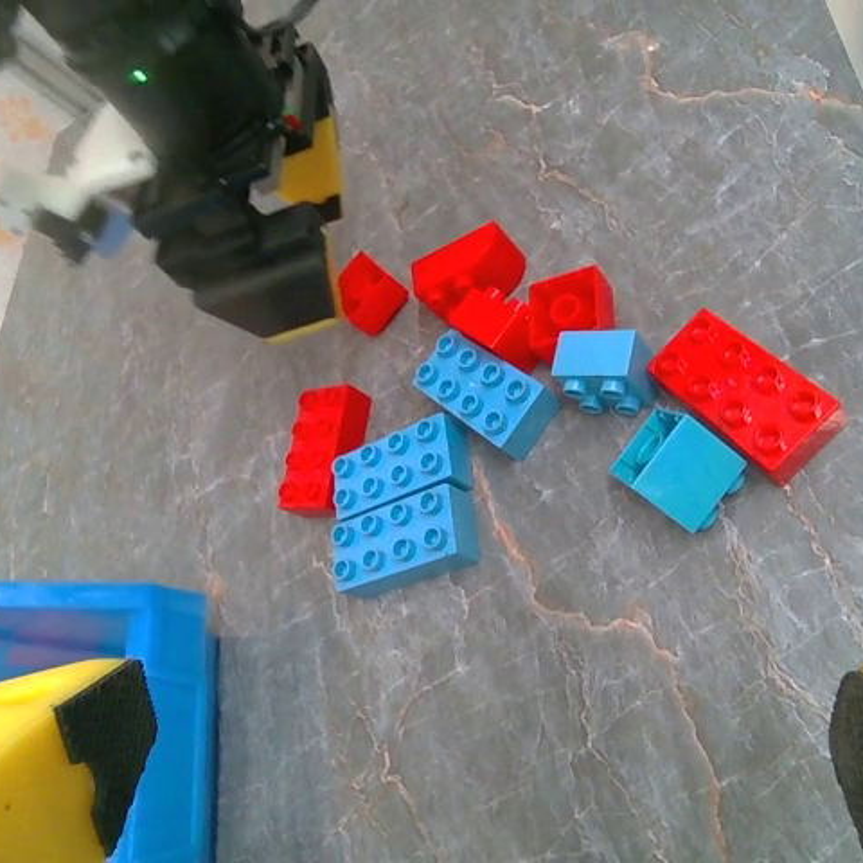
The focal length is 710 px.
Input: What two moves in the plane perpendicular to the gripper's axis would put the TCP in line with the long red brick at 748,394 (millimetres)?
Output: right by 89 millimetres and down by 23 millimetres
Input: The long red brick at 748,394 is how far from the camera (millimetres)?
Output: 246 millimetres
